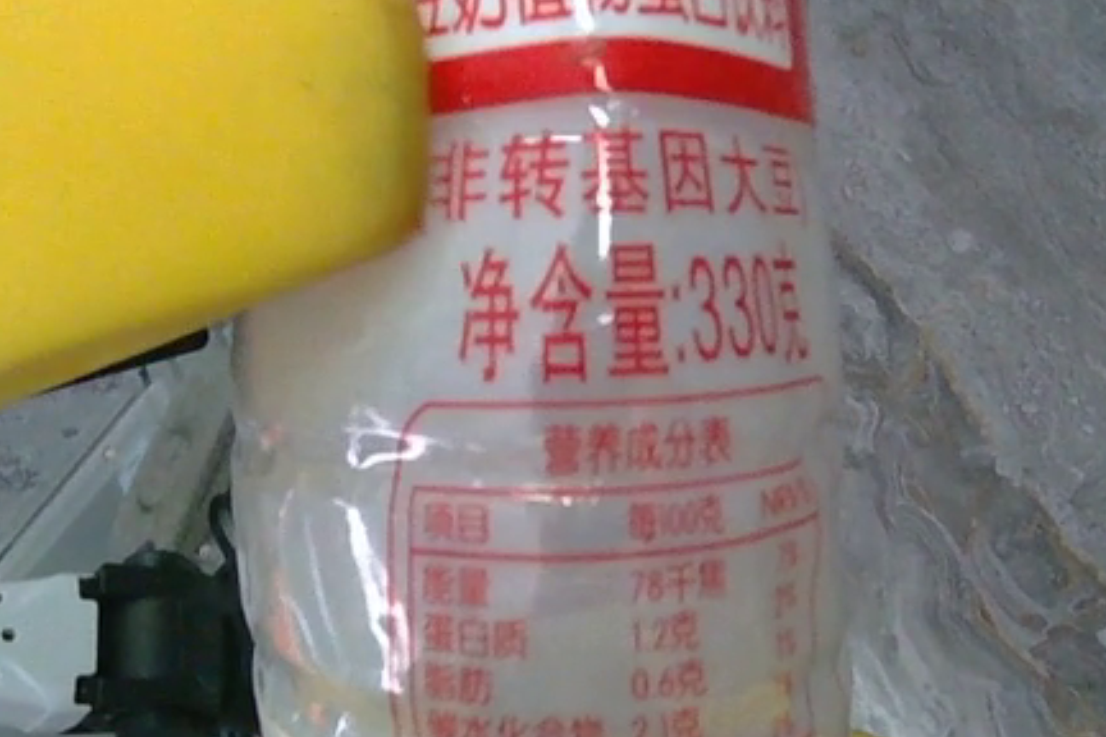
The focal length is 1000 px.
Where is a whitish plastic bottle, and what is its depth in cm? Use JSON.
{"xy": [536, 469], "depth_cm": 6.0}
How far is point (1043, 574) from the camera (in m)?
0.381
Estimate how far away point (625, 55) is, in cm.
6.1
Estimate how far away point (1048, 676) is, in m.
0.370
